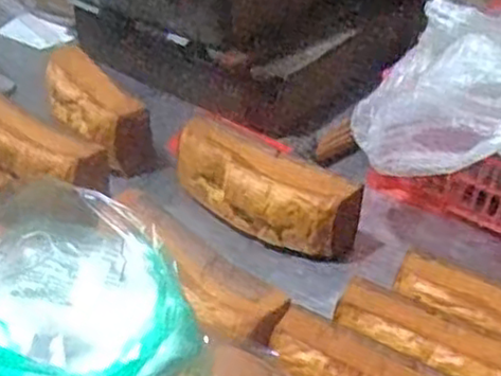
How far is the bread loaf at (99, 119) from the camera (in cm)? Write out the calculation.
Opposite edges: (46, 63), (155, 159)
Physical size ≈ 18.0 cm
Size in pixels = sqrt((155 - 46)^2 + (159 - 63)^2) = 145 px
Focal length ≈ 740 px
Depth = focal length * physical size / size in pixels = 740 * 18.0 / 145 = 91.9 cm
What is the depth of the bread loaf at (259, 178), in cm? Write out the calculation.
Opposite edges: (177, 151), (356, 234)
Physical size ≈ 21.5 cm
Size in pixels = sqrt((356 - 177)^2 + (234 - 151)^2) = 197 px
Depth = focal length * physical size / size in pixels = 740 * 21.5 / 197 = 80.8 cm
